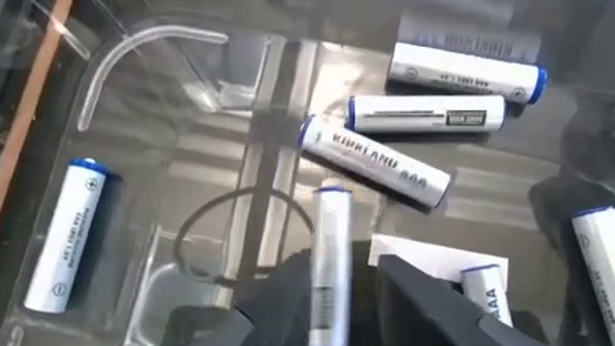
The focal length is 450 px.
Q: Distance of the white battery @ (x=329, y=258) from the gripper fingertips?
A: It measures 14 mm.
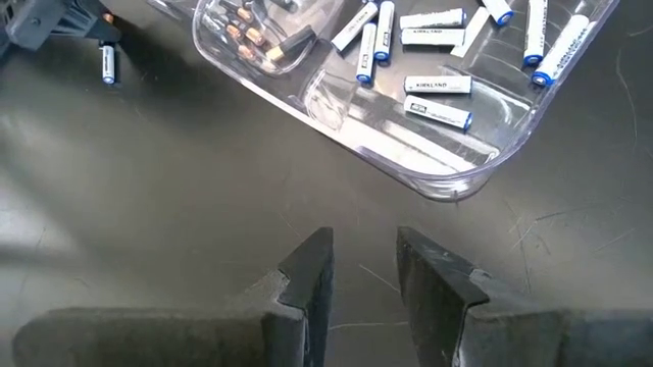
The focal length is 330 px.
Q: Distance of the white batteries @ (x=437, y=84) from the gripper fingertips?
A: It measures 150 mm.
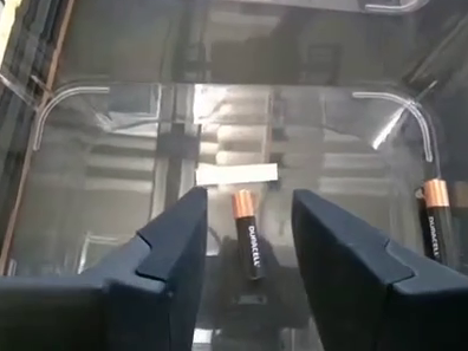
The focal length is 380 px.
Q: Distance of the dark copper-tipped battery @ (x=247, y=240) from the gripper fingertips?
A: It measures 108 mm.
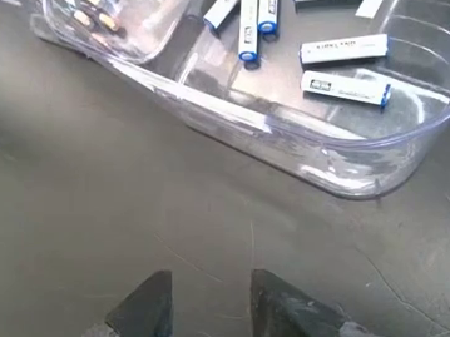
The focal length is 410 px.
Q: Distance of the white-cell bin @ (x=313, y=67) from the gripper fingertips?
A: It measures 170 mm.
